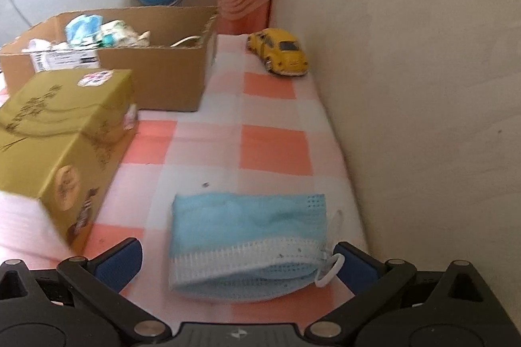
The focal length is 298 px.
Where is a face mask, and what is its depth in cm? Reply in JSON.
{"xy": [249, 243], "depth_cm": 13.6}
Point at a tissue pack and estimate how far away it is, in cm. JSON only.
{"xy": [45, 147], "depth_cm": 13.2}
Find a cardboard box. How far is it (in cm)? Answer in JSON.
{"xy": [153, 75], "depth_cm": 23.7}
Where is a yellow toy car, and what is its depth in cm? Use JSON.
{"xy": [283, 53], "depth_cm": 32.5}
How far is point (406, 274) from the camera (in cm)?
7.6
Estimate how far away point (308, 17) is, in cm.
36.8
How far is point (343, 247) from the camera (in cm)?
12.5
